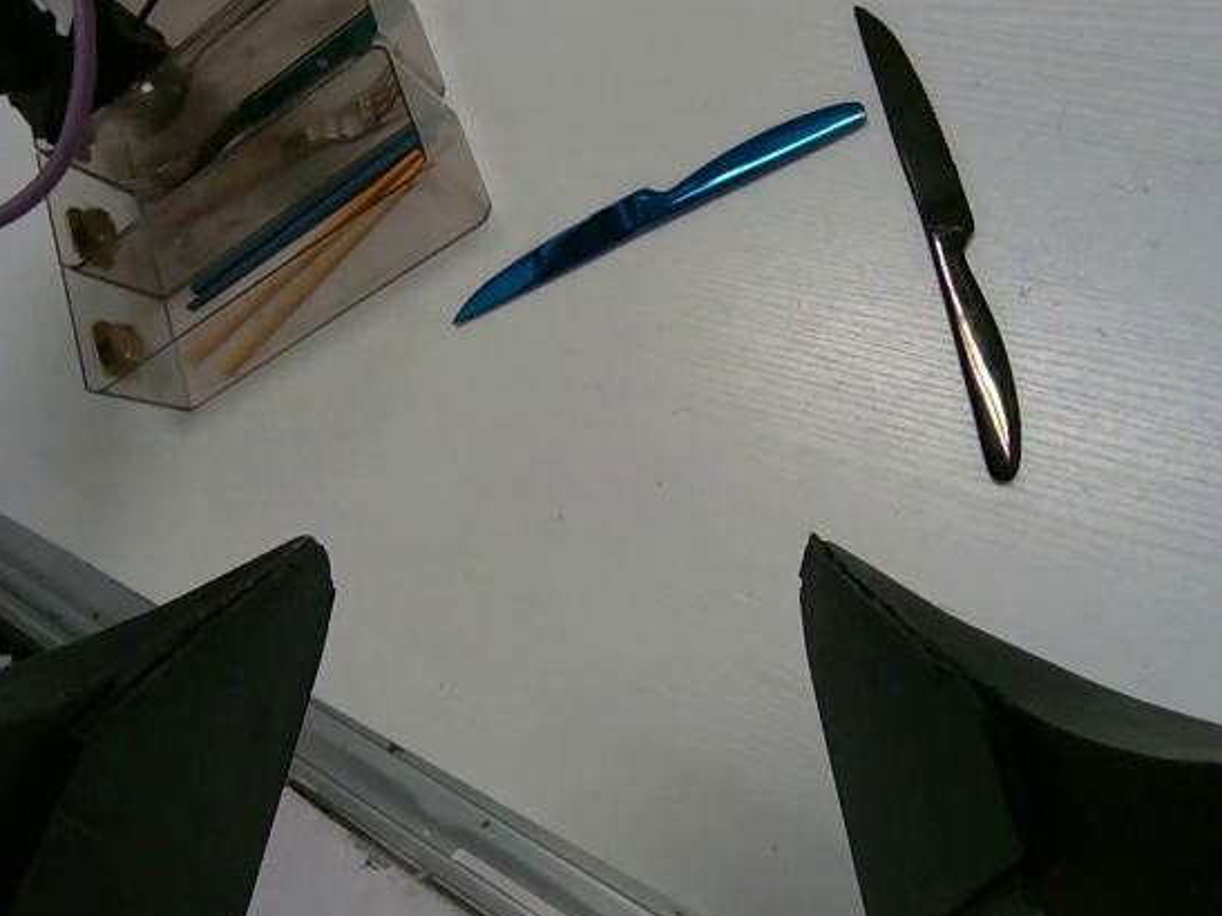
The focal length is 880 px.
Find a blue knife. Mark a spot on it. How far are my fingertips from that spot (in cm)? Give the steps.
Where the fingertips would meet: pixel (564, 557), depth ≈ 14.9 cm
Blue knife: pixel (812, 132), depth ≈ 38.3 cm
Ahead = object depth − fingertip depth = 38.3 − 14.9 = 23.4 cm
Right of the fingertips ≈ 9.9 cm
Down from the fingertips ≈ -16.0 cm
Distance = √(ahead² + right² + down²) = √(23.4² + 9.9² + (-16.0)²) = 30.0 cm
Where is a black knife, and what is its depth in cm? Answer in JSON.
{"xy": [946, 213], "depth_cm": 35.6}
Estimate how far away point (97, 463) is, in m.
0.54
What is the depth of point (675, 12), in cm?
42.2
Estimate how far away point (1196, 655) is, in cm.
30.5
